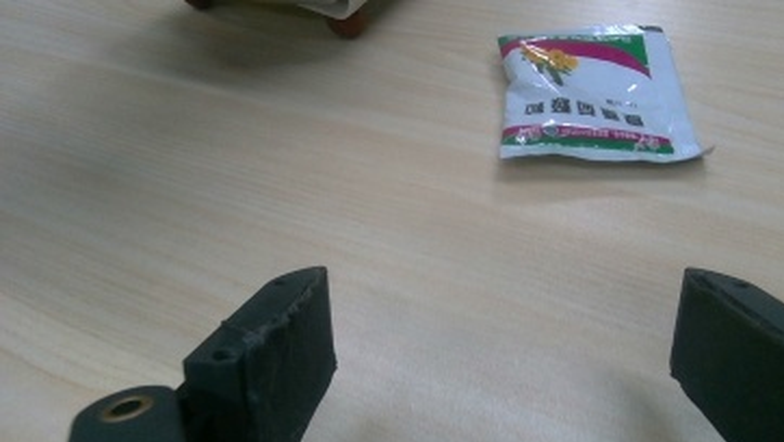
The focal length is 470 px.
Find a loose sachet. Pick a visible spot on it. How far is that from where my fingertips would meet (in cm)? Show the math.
Where the fingertips would meet: pixel (495, 296), depth ≈ 11.2 cm
Loose sachet: pixel (590, 94), depth ≈ 17.0 cm
Ahead = object depth - fingertip depth = 17.0 - 11.2 = 5.8 cm
Right of the fingertips ≈ 3.9 cm
Down from the fingertips ≈ -6.9 cm
Distance = sqrt(ahead^2 + right^2 + down^2) = sqrt(5.8^2 + 3.9^2 + (-6.9)^2) = 9.8 cm
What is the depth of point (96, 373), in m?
0.122
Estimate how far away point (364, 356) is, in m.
0.122
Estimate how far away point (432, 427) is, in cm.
11.0
